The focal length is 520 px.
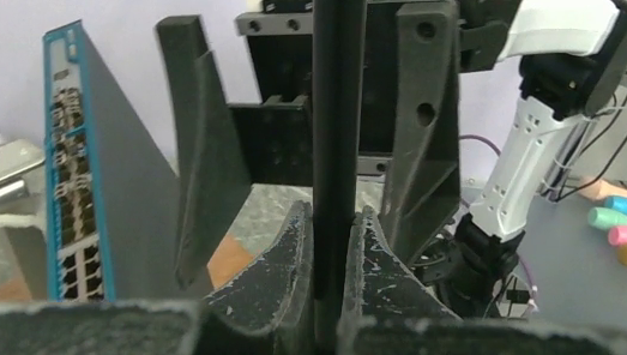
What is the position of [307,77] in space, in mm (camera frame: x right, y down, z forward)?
(-2, -51, 263)

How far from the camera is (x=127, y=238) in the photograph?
1.358ft

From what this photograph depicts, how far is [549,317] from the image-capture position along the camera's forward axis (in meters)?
0.753

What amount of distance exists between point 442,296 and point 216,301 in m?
0.720

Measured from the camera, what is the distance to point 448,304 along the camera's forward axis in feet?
2.443

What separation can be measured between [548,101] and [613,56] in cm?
8.4

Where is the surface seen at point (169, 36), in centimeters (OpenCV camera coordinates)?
(-6.5, -6.5, 24.0)

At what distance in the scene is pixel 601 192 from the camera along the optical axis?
38.90 inches

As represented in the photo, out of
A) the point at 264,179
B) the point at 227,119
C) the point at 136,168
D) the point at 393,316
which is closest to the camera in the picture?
the point at 393,316

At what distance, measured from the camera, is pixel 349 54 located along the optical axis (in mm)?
99

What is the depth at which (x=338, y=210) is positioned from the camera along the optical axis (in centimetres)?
12.1

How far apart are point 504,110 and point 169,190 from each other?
596 millimetres

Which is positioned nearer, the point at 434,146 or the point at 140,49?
the point at 434,146

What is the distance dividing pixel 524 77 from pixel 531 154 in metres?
0.091

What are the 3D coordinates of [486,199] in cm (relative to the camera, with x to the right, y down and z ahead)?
(22.5, 2.9, 65.7)

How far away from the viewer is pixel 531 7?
1.263 feet

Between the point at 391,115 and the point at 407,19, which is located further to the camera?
the point at 391,115

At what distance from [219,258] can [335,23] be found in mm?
673

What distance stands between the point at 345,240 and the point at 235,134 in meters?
0.172

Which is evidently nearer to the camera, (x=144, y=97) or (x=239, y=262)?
(x=239, y=262)

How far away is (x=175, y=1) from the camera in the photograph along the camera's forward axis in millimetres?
783

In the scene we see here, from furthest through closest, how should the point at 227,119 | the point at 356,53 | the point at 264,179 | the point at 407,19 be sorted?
the point at 264,179
the point at 227,119
the point at 407,19
the point at 356,53

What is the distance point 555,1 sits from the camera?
405 mm
